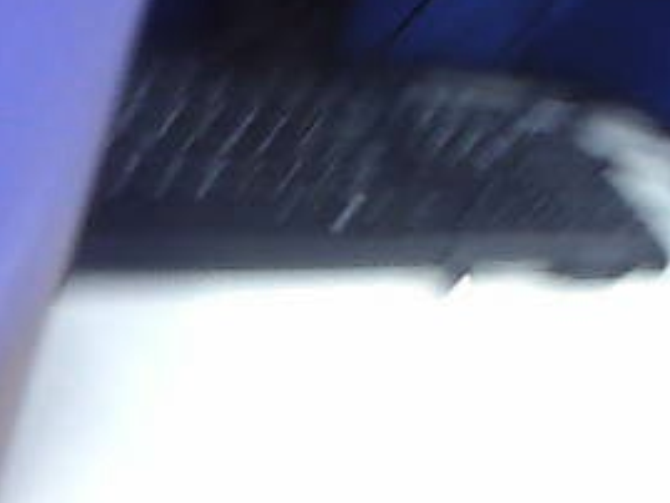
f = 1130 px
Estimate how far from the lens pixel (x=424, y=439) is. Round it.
46 centimeters.
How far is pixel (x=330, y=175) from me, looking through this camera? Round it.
58 centimeters.
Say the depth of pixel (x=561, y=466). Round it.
47 centimeters.
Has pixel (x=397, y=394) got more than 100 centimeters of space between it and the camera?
No.
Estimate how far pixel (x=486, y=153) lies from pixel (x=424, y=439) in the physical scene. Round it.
23 centimeters.
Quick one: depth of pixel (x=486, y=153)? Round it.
64 centimeters.
